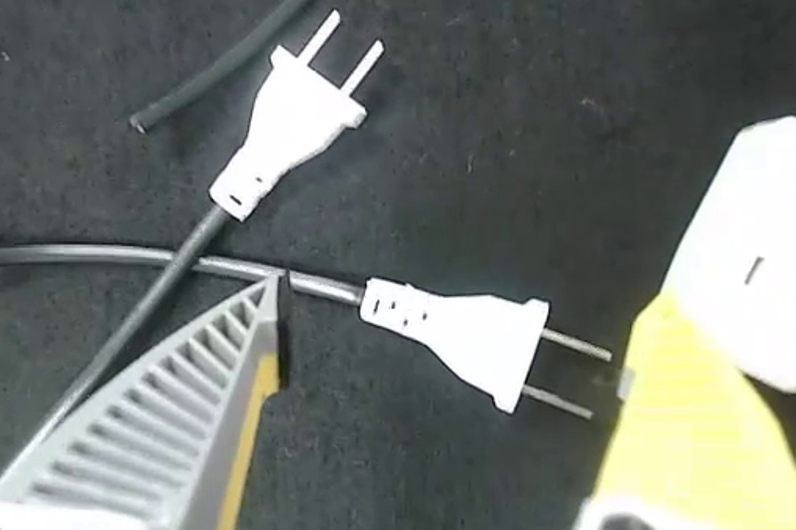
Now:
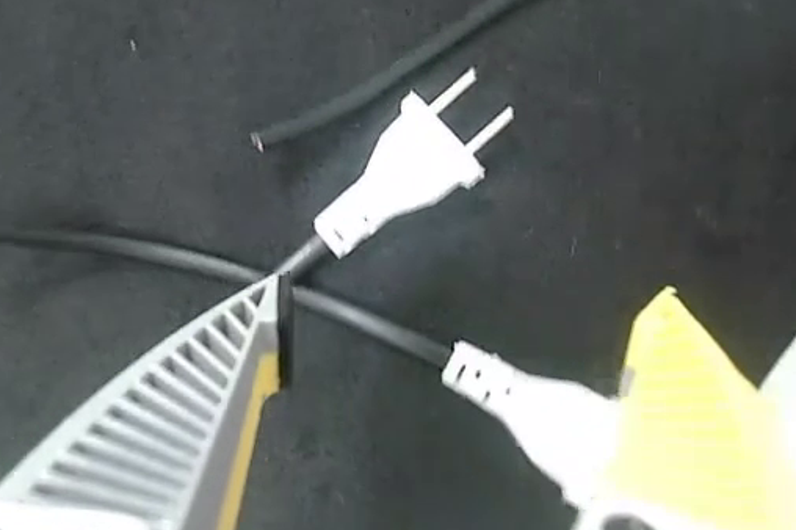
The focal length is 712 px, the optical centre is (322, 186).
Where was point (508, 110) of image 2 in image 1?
[377, 45]
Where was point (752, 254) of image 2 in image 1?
[645, 136]
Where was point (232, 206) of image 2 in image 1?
[134, 192]
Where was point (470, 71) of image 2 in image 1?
[334, 15]
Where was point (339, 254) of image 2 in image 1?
[241, 218]
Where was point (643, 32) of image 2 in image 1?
out of view
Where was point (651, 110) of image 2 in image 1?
[521, 15]
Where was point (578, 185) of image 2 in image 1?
[464, 103]
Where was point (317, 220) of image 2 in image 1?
[212, 190]
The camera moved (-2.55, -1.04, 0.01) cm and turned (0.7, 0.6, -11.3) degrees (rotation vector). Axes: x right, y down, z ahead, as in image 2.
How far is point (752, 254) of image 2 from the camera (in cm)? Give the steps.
In image 1: (645, 136)
Lens distortion: small
Without the rotation = (645, 136) rotated by (-0.7, -0.6, 11.3) degrees = (639, 208)
Shift in x = 639 - 752 = -113 px
Pixels from centre = 639 - 322 = 317 px
Depth = (focal length × move right - pixels from centre × move ahead) / shift = (712 × (-2.55) - 317 × 0.01) / (-113) = (-1815.6 - 3.17) / (-113) = -1818.77 / (-113) = 16.1 cm
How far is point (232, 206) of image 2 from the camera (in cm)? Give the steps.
In image 1: (134, 192)
Lens distortion: small
Without the rotation = (134, 192) rotated by (-0.7, -0.6, 11.3) degrees = (128, 163)
Shift in x = 128 - 232 = -104 px
Pixels from centre = 128 - 322 = -194 px
Depth = (focal length × move right - pixels from centre × move ahead) / shift = (712 × (-2.55) - (-194) × 0.01) / (-104) = (-1815.6 - (-1.94)) / (-104) = -1813.66 / (-104) = 17.4 cm
